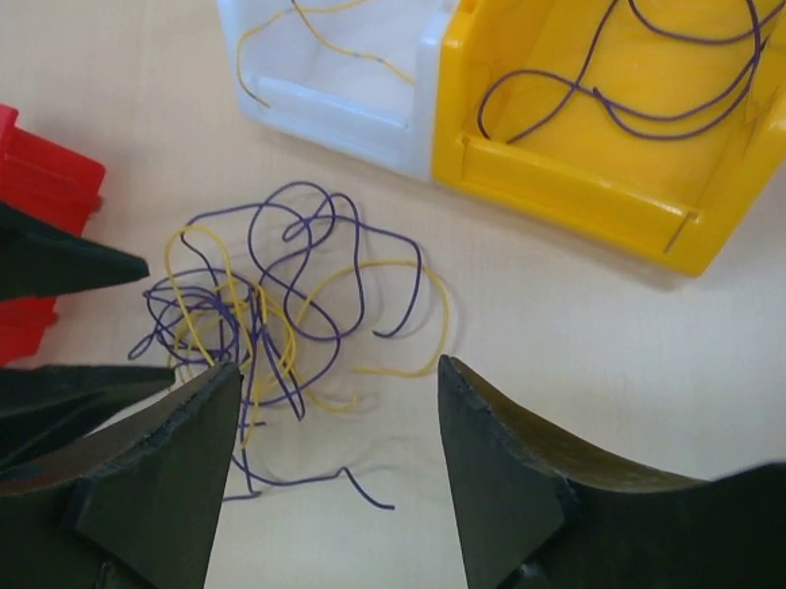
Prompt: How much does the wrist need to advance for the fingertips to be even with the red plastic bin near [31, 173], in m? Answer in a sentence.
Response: The gripper's remaining advance to be level with the red plastic bin near [31, 173] is 0.186 m.

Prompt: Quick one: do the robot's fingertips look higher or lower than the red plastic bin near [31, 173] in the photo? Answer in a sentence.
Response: The robot's fingertips are lower in the photo.

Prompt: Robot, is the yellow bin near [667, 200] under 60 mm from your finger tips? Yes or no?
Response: no

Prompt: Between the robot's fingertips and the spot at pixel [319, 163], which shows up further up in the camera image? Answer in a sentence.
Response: In the camera image, the spot at pixel [319, 163] appears further up.

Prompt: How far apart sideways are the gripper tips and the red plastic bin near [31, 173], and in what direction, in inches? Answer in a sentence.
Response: The left-right offset of the red plastic bin near [31, 173] with respect to the end effector is 7.5 in left.

